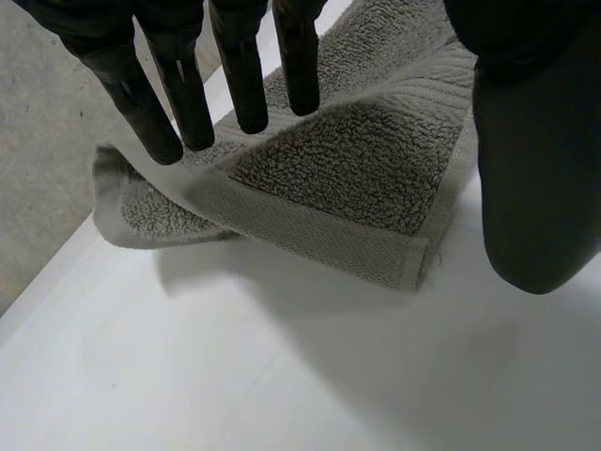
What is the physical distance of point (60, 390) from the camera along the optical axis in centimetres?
25.5

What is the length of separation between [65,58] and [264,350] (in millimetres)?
569

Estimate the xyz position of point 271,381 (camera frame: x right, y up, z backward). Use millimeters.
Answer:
(-12, -61, -145)

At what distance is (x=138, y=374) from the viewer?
20.6 cm

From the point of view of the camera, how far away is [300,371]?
13.9cm

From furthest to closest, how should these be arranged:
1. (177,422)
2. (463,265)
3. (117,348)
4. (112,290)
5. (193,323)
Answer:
(112,290), (117,348), (193,323), (177,422), (463,265)

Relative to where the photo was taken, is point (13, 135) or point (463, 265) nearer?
point (463, 265)

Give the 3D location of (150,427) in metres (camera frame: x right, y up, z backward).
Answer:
(-0.072, -0.095, -0.174)

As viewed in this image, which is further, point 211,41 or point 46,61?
point 211,41

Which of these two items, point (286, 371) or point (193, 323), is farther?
point (193, 323)

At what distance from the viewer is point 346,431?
0.380 feet

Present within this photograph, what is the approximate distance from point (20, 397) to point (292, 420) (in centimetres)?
28.7

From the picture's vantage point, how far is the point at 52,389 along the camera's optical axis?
26.5 cm

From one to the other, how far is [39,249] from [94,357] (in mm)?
410

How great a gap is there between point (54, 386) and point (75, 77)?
456mm

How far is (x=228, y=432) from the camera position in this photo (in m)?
0.143

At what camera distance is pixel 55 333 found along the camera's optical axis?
13.03 inches

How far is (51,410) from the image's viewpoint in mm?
246

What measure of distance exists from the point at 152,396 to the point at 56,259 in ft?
1.483

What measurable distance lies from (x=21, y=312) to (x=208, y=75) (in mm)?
451

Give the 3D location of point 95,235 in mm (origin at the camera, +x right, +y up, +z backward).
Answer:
(-261, -8, -464)

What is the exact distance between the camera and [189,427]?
6.23 inches

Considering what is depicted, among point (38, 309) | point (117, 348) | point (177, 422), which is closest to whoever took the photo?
point (177, 422)
